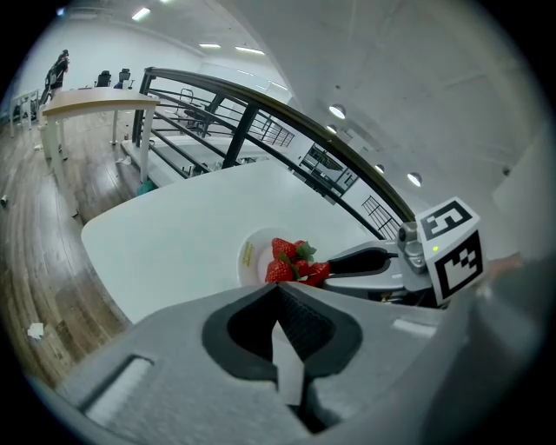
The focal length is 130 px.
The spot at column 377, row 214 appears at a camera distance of 560.5 centimeters.
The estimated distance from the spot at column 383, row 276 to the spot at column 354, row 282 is 3.4 centimeters.
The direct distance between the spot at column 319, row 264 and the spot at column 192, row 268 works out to 15.4 centimeters.
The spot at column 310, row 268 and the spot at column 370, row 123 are 660.4 centimeters apart.
